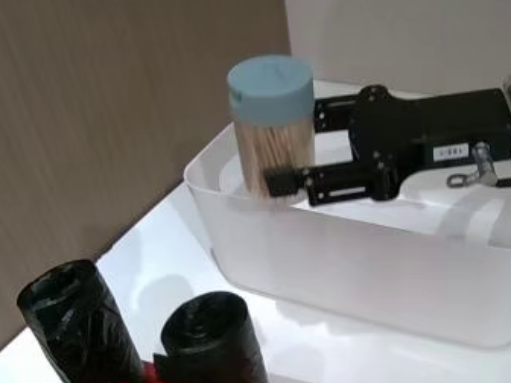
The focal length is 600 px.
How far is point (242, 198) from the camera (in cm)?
46.2
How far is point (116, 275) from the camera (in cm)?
59.0
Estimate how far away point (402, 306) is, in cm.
46.7
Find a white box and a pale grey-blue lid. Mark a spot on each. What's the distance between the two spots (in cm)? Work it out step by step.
White box: pixel (440, 262), depth ≈ 41.6 cm
Pale grey-blue lid: pixel (271, 87), depth ≈ 34.4 cm
Offset in the image plane ≈ 15.2 cm
Depth offset = 41.6 − 34.4 = 7.2 cm
Distance = √(offset in the image plane² + depth offset²) = √(15.2² + 7.2²) = 16.8 cm
